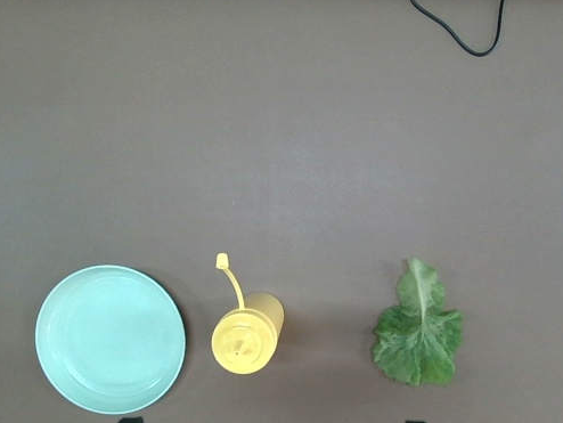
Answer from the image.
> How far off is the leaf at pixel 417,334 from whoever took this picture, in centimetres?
57.9 centimetres from the camera.
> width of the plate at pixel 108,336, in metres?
My estimate is 0.197 metres.
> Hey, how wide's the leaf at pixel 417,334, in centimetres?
Close to 10.8 centimetres.
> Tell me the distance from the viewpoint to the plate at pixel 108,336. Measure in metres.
Looks like 0.593 metres.
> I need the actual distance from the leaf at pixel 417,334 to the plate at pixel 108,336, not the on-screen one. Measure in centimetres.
Around 41.3 centimetres.
